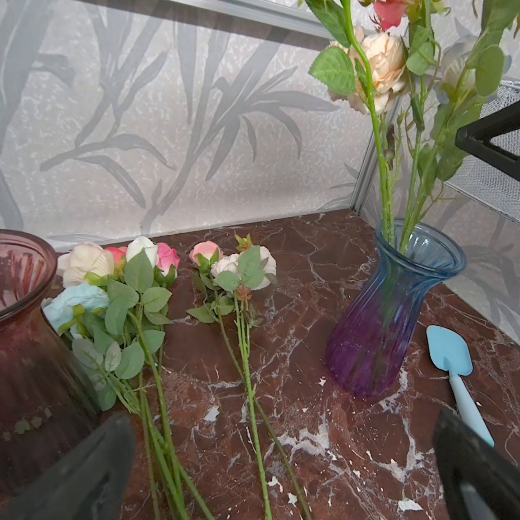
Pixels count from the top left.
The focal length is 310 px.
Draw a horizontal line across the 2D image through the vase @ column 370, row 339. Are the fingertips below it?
Yes

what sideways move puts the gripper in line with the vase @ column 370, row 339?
Right 11.4 cm

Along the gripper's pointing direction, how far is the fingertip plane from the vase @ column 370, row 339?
23.6 cm

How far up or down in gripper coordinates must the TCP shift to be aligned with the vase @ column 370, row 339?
Down 17.1 cm

